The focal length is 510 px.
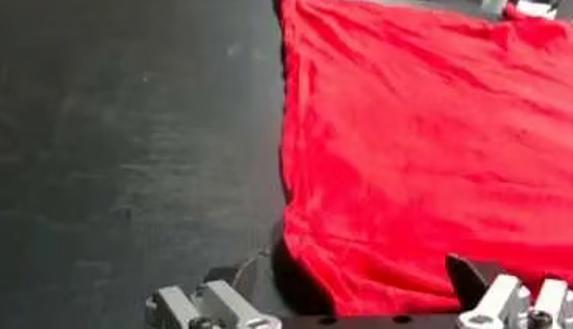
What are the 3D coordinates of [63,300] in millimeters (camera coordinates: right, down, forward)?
(-91, 55, 221)

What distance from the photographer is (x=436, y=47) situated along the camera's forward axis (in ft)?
1.602

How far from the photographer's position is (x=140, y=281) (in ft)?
0.765

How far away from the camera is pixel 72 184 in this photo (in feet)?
0.910

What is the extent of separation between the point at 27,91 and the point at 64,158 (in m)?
0.079

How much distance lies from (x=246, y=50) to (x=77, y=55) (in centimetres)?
13.2

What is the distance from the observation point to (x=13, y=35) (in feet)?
1.311

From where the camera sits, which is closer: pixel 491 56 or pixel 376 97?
pixel 376 97

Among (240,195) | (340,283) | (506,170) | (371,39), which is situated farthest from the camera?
(371,39)

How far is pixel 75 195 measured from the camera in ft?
0.886

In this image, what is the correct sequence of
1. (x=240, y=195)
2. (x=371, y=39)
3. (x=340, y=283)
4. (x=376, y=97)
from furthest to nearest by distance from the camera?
(x=371, y=39) > (x=376, y=97) > (x=240, y=195) > (x=340, y=283)

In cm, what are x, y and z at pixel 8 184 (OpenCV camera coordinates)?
(-13.9, 1.0, 27.0)

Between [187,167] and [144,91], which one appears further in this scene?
[144,91]

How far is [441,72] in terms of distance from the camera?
0.452m

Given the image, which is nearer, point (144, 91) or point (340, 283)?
point (340, 283)

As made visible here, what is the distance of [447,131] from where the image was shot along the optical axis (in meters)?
0.368

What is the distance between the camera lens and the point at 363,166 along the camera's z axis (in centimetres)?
31.6

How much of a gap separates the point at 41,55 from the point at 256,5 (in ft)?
0.729

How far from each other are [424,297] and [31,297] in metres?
0.173

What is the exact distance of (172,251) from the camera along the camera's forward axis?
0.249 meters

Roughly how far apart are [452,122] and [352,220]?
0.151m

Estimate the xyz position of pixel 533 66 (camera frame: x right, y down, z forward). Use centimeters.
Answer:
(25.7, -10.2, 50.7)

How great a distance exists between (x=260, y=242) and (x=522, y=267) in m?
0.141
